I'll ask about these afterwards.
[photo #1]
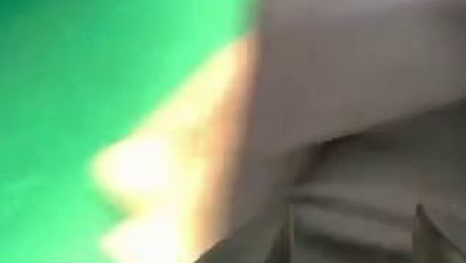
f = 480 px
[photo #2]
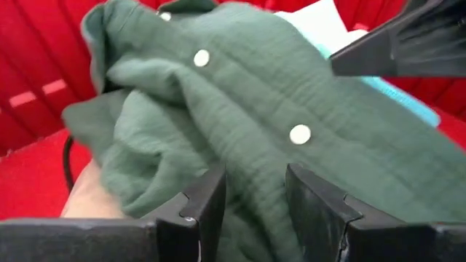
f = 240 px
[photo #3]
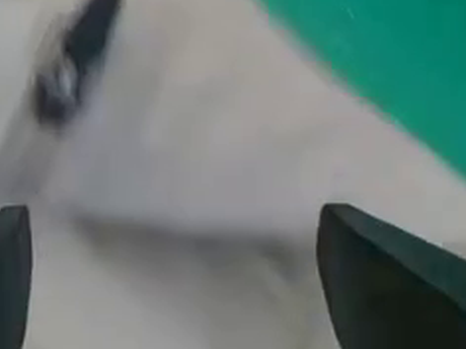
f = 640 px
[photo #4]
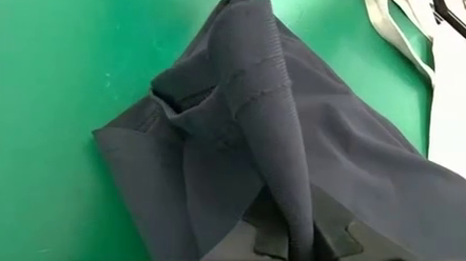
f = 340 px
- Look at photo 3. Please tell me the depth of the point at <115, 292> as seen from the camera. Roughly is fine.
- 204 mm
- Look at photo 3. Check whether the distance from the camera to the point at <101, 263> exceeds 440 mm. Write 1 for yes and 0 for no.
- 0
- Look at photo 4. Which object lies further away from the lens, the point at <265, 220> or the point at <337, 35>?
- the point at <337, 35>
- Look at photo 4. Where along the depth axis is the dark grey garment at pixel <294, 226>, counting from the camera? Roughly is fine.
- 73 mm
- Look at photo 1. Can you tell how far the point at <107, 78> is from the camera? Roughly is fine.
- 255 mm
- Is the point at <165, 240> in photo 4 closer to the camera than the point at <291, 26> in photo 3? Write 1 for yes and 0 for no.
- 1
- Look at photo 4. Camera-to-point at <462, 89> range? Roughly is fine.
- 480 mm
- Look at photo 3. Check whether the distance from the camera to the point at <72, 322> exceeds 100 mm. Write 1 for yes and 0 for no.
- 1
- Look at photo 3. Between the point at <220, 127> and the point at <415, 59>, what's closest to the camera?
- the point at <220, 127>
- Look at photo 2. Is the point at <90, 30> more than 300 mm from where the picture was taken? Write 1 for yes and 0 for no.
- 0
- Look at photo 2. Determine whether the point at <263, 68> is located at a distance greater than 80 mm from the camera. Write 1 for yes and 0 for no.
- 1
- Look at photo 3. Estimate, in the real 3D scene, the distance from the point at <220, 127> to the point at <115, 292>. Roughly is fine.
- 62 mm
